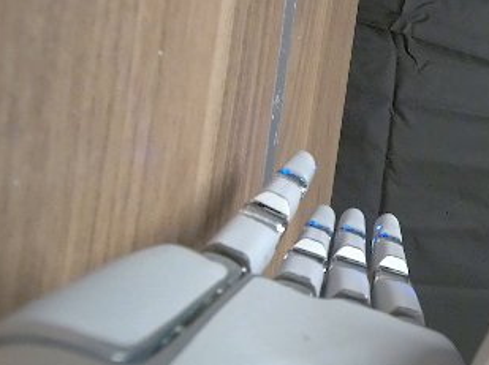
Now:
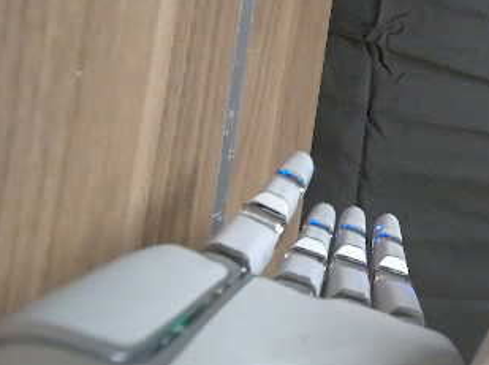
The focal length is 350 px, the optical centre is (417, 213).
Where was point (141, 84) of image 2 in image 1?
[208, 66]
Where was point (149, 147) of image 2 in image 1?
[213, 128]
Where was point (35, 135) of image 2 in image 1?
[128, 110]
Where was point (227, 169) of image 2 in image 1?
[272, 154]
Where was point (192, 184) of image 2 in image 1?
[245, 166]
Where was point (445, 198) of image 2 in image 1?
[469, 187]
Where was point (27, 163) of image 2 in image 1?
[121, 137]
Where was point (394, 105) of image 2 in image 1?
[419, 94]
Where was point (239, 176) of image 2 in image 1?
[282, 161]
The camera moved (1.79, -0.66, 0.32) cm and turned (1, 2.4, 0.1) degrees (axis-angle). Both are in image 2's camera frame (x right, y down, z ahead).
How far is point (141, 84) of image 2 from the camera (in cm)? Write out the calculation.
Match in image 1: (208, 66)
Lens distortion: small, but non-square pixels can throw off triangulation
Depth by eye ≈ 14.8 cm
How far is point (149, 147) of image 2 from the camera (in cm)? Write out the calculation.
Match in image 1: (213, 128)
Lens distortion: small, but non-square pixels can throw off triangulation
Depth by eye ≈ 15.8 cm
